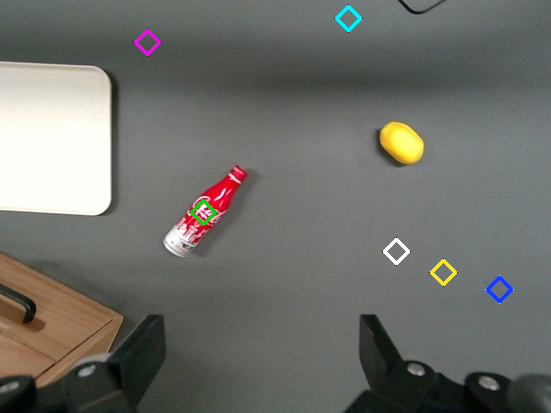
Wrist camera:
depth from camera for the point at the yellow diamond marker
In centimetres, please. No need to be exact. 62 centimetres.
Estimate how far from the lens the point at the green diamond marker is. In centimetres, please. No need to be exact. 57 centimetres.
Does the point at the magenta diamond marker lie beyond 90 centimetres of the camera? No.
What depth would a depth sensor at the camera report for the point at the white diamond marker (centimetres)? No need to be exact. 62 centimetres.
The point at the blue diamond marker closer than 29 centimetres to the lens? No.
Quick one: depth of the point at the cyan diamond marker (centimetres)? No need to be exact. 58 centimetres.
